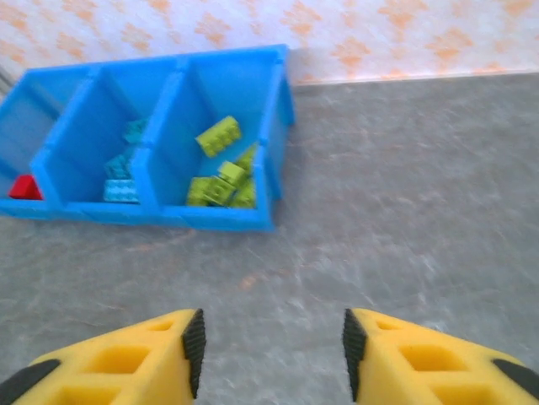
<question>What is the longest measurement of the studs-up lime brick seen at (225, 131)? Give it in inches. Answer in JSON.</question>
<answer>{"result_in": 2.6}</answer>
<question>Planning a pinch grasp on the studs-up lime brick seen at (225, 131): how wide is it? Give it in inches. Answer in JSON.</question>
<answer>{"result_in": 1.4}</answer>
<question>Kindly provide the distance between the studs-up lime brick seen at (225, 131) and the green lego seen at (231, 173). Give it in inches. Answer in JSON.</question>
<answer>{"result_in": 3.3}</answer>
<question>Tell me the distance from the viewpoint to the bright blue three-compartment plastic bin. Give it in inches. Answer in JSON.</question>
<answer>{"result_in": 18.3}</answer>
